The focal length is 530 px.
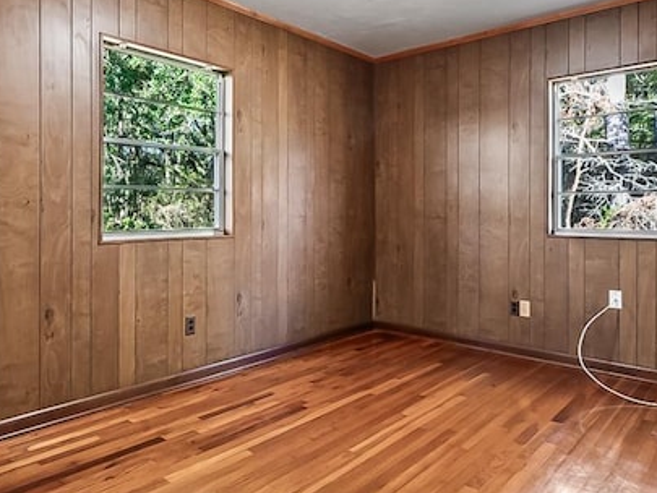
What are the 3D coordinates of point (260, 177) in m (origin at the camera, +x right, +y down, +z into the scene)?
(-0.49, -0.51, 3.81)

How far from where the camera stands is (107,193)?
9.84ft

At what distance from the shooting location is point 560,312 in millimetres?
3803

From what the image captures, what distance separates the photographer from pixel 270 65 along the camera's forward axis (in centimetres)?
381

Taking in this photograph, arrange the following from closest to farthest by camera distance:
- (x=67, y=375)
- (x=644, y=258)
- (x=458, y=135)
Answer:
(x=67, y=375) < (x=644, y=258) < (x=458, y=135)

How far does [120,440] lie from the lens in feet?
8.55

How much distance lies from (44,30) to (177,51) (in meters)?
0.79

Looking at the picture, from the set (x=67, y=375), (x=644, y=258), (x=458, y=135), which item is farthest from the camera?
(x=458, y=135)

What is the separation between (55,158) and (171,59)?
98 cm

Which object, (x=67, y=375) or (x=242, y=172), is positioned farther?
(x=242, y=172)

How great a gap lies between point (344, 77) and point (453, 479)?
3.29 meters

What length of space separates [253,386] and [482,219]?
2133 millimetres

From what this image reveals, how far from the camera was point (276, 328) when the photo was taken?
401 centimetres

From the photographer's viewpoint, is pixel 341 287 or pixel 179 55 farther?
pixel 341 287

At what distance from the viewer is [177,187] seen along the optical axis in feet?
10.9

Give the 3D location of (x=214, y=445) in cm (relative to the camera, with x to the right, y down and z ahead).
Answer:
(-53, 92, 256)

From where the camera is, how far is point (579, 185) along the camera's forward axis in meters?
3.73

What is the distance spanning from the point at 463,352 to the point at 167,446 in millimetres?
2399

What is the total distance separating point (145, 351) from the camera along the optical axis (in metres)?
3.18

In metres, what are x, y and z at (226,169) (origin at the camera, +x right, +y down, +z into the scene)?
(-0.70, -0.54, 3.60)

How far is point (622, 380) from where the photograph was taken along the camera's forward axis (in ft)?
11.4

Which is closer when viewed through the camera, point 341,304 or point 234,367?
point 234,367

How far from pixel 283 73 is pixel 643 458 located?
3205 mm
